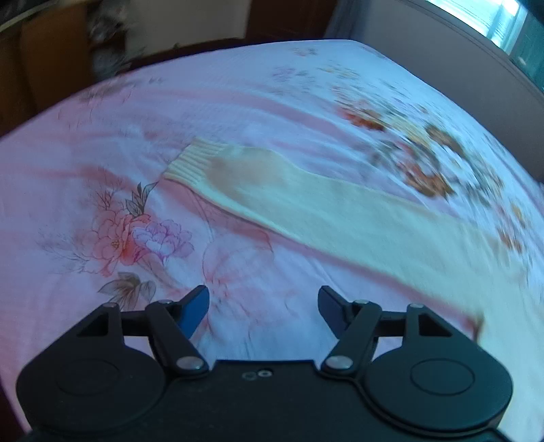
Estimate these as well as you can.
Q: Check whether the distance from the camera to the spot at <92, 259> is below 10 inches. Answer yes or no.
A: yes
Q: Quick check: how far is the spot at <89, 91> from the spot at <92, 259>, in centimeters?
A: approx. 31.6 centimeters
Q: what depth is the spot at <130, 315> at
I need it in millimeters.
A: approx. 86 millimeters
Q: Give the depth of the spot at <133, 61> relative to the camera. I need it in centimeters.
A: approx. 141.9 centimeters
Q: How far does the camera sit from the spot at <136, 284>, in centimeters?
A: approx. 17.2 centimeters
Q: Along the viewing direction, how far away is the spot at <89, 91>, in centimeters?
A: approx. 29.4 centimeters
